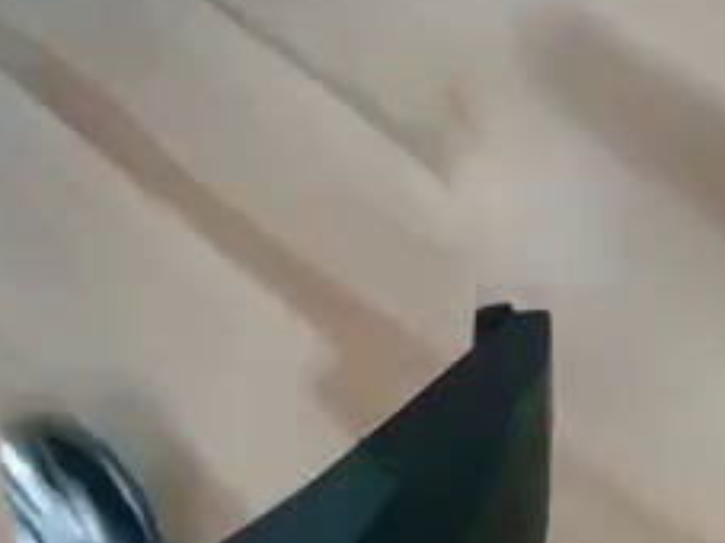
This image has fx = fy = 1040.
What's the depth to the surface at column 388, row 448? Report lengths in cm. 7.6 centimetres
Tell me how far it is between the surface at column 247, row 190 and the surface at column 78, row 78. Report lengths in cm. 5.1 centimetres
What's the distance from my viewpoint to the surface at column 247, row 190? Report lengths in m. 0.241 metres
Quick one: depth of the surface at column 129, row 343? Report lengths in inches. 10.3 inches
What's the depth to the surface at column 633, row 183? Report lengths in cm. 19.9 centimetres
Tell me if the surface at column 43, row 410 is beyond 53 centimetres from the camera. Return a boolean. false
